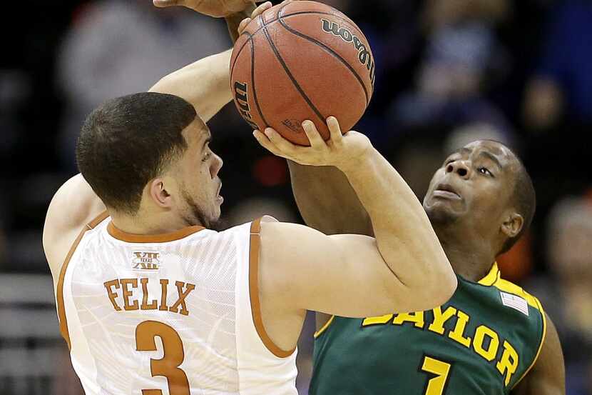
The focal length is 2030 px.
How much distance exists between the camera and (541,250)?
19272 millimetres

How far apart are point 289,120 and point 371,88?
0.56 metres

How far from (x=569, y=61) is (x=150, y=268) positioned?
14.2 meters

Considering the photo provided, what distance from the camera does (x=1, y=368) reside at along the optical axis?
57.4 feet

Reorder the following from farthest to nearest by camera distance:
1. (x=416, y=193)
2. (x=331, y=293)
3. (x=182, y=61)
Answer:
(x=182, y=61) > (x=416, y=193) > (x=331, y=293)

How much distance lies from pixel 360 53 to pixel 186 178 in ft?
2.69

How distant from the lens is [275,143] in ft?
23.9

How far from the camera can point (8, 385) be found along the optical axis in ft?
57.2

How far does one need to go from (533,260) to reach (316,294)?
12.0 metres

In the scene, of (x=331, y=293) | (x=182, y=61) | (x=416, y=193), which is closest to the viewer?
(x=331, y=293)

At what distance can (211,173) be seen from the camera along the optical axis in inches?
317

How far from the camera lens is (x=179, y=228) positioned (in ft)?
25.6

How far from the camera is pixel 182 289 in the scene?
294 inches

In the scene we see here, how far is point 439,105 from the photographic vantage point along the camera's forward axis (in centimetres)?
1944

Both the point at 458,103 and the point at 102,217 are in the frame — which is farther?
the point at 458,103

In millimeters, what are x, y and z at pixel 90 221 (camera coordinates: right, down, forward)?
(-843, 99, 8303)

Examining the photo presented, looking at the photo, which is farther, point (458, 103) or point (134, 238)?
point (458, 103)

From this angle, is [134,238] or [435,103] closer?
[134,238]

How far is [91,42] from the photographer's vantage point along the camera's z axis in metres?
20.4

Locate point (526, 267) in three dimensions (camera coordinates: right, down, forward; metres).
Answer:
(2.09, 0.63, 18.38)

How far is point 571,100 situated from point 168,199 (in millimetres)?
14164

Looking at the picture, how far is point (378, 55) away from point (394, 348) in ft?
39.7

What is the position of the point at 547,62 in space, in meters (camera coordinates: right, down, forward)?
(2.65, -1.42, 21.39)
